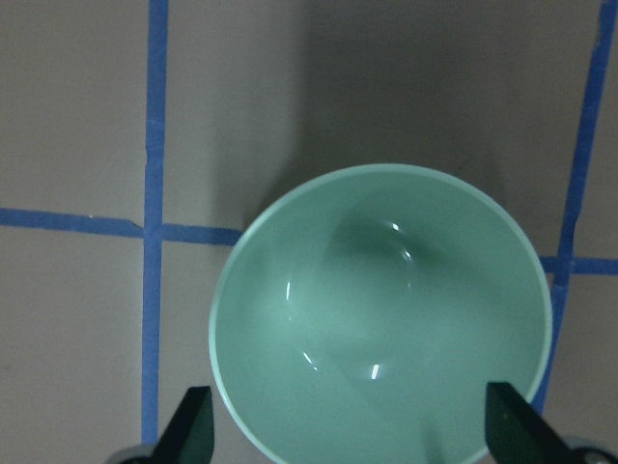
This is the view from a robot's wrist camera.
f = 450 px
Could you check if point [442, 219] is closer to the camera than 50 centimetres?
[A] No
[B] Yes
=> B
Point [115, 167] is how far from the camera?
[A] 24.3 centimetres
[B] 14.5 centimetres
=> A
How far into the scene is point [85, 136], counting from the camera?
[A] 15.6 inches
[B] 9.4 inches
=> B
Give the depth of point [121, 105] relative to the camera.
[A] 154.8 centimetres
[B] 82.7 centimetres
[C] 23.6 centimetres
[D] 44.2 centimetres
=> C
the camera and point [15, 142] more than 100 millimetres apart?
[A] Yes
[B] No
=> A
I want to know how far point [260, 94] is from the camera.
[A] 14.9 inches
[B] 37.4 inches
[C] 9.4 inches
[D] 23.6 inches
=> C
